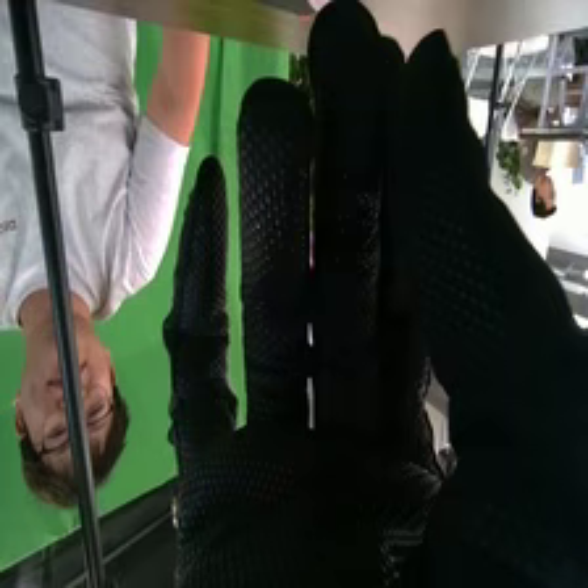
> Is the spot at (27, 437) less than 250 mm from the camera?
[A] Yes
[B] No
B
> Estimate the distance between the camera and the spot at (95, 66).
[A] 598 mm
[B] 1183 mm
A
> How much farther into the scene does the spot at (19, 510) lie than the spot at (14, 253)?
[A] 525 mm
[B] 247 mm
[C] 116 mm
A
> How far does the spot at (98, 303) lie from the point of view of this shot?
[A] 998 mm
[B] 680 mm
B
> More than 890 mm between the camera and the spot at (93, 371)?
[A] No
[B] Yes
A
